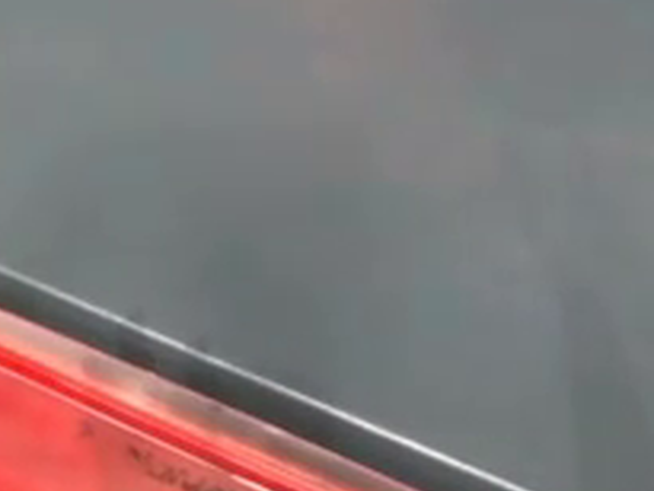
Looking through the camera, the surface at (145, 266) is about 0.212 m away.
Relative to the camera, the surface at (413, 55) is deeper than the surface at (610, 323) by 0.044 m.
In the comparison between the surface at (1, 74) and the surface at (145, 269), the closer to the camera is the surface at (145, 269).
